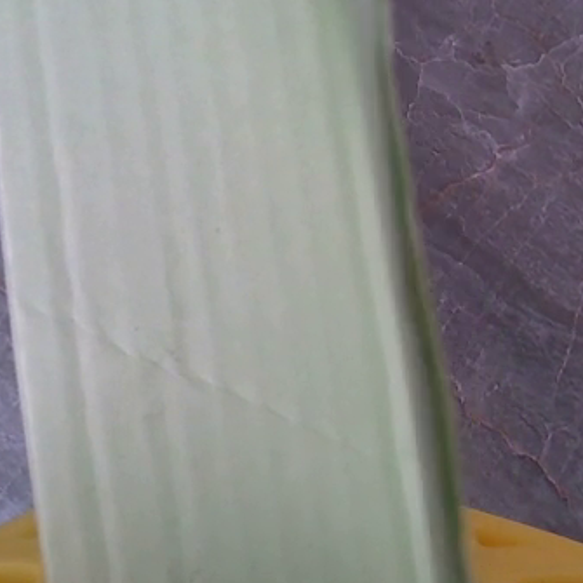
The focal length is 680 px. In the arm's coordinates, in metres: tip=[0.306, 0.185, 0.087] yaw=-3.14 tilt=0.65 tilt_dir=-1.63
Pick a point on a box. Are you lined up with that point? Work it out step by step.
Box: pixel (207, 301)
Spot straight below the gripper: (286, 535)
Error right in the picture ≈ -0.009 m
Error up in the picture ≈ 0.026 m
Picture right, in the arm's axes = (cos(yaw), sin(yaw)) = (cos(-3.14), sin(-3.14)) = (-1.000, -0.002)
Picture up, in the arm's axes = (-sin(yaw), cos(yaw)) = (0.002, -1.000)
Move = error right × picture right + error up × picture up = -0.009 × (-1.000, -0.002) + 0.026 × (0.002, -1.000) = (0.009, -0.026) m
Goal = tip + move = (0.306, 0.185) + (0.009, -0.026) = (0.315, 0.159) m
Distance to move = √(0.009² + (-0.026)²) = 0.028 m
Lined up (within 0.02 m)? 0.028 ≥ 0.02, so no
